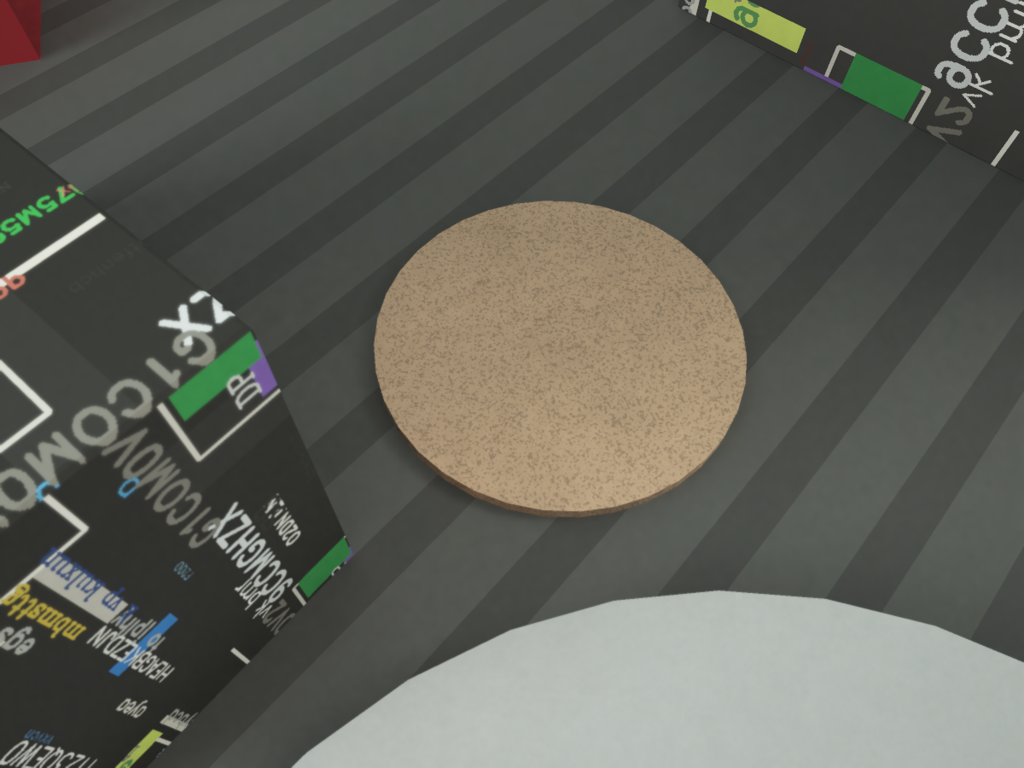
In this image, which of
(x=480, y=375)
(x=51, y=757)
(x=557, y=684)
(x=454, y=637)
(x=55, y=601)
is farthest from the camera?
(x=480, y=375)

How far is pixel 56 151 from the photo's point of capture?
26.1 centimetres

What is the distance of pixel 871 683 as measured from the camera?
16.4 cm

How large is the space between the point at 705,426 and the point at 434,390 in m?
0.07

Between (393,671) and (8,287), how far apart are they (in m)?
0.11

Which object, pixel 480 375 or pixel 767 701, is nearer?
pixel 767 701

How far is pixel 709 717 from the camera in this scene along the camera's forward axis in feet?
0.53

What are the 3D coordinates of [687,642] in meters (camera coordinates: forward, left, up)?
(0.166, -0.037, -0.054)

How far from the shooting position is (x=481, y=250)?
0.779ft

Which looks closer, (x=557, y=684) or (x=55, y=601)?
(x=55, y=601)

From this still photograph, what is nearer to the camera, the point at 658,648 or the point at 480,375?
the point at 658,648

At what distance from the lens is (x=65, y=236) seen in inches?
4.62

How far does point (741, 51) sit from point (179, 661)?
0.27 m

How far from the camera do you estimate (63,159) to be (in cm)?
25.9

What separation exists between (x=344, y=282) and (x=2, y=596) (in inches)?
5.76

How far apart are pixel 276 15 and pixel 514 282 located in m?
0.16

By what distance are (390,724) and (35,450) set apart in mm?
88

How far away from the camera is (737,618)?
16.7 cm

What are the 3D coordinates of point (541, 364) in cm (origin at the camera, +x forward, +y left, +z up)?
(21.7, -0.8, 0.5)

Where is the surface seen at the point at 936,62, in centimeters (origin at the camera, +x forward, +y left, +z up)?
(25.6, -13.7, 10.4)

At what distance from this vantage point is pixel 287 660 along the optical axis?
17.9 cm

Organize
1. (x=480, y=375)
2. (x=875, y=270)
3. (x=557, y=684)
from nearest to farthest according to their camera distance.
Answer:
(x=557, y=684)
(x=480, y=375)
(x=875, y=270)

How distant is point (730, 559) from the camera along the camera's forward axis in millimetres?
194
